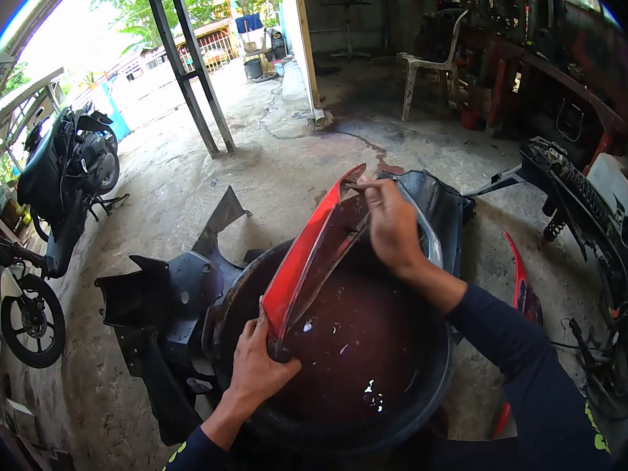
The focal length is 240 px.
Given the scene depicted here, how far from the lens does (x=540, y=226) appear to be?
75.2cm

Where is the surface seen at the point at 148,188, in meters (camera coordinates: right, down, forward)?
(-1.141, -0.330, 1.358)

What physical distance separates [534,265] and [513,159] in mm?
759

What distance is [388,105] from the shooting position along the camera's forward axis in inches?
59.06

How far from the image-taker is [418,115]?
1.450 meters

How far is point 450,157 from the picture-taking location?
110.4 centimetres

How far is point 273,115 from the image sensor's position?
1732mm

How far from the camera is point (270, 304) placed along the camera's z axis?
1.142 feet

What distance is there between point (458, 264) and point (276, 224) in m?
0.673

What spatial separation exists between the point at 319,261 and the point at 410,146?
3.422 ft

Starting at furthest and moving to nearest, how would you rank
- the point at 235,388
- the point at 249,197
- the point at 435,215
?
the point at 249,197
the point at 435,215
the point at 235,388

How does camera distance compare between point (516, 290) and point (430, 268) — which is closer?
point (430, 268)

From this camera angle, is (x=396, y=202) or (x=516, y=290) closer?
(x=396, y=202)

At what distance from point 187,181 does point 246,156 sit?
0.401 m

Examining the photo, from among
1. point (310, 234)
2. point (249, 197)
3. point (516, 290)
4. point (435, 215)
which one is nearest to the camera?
point (310, 234)

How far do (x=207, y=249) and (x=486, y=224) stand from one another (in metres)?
1.035

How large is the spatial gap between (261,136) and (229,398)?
1.559 meters

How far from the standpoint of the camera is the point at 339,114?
4.873 ft

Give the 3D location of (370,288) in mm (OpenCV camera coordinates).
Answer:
(136, 128, 566)

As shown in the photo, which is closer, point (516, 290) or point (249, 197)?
point (516, 290)

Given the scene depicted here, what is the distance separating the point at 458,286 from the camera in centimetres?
26.4

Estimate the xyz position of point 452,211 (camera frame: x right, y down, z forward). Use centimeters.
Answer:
(48.4, -8.7, 74.5)

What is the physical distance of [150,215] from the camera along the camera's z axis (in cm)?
117.9
